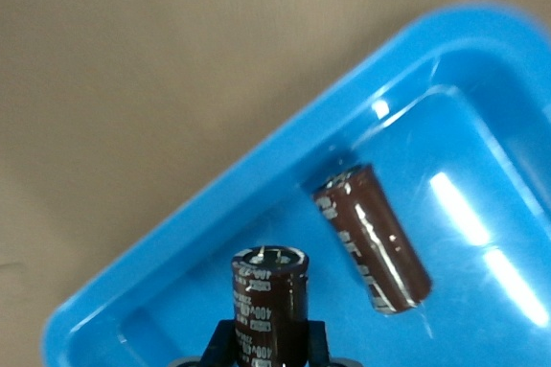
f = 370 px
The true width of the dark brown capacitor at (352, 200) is 0.023 meters.
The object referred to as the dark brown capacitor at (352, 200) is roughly 0.064 meters long.
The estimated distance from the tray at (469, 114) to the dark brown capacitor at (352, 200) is 0.066 meters.
